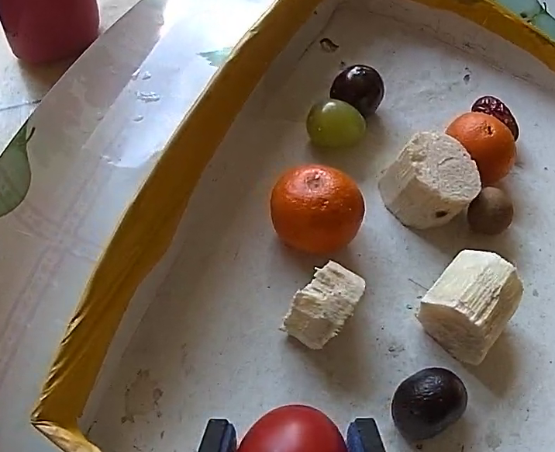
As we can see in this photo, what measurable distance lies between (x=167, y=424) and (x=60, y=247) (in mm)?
87

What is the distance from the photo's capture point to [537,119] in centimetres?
25.5

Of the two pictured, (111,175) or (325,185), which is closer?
(325,185)

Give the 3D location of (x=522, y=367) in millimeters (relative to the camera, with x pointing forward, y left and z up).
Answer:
(173, -102, -55)

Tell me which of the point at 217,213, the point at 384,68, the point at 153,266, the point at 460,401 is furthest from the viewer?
the point at 384,68

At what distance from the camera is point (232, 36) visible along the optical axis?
26.9 centimetres

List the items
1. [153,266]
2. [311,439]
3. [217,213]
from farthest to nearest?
[217,213], [153,266], [311,439]

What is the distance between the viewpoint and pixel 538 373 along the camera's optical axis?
6.75 inches

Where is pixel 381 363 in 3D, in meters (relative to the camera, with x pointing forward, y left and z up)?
(0.171, -0.040, -0.051)

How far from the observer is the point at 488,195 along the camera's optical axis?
7.63 inches

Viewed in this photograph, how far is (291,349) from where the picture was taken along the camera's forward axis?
0.17 metres

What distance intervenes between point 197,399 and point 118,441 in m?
0.03

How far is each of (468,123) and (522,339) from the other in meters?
0.10

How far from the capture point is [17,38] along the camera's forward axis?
0.912ft

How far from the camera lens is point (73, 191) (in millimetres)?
200

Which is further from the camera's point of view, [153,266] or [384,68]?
[384,68]

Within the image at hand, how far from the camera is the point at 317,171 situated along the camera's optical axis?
0.18m

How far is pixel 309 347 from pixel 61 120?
0.15m

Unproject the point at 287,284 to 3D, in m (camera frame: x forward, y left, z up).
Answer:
(0.186, -0.004, -0.023)

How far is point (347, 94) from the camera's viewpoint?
221 millimetres

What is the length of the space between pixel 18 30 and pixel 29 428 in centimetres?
25.8

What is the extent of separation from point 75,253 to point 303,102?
0.13 metres

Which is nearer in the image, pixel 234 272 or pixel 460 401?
pixel 460 401
